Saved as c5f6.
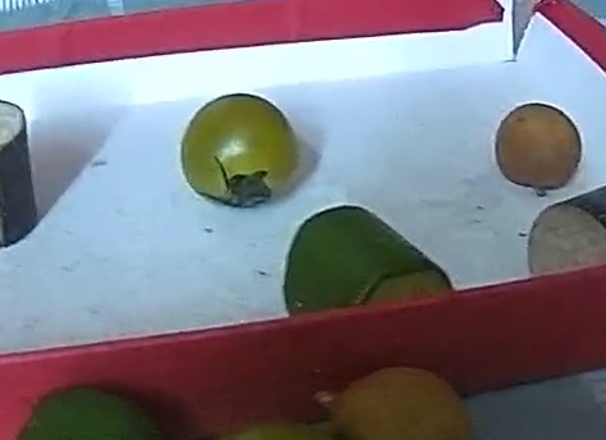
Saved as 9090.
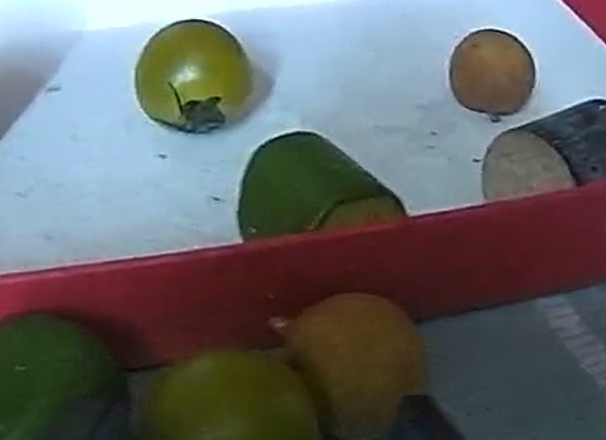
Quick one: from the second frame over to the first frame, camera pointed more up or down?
up

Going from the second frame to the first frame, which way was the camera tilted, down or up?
up

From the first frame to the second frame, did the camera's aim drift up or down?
down

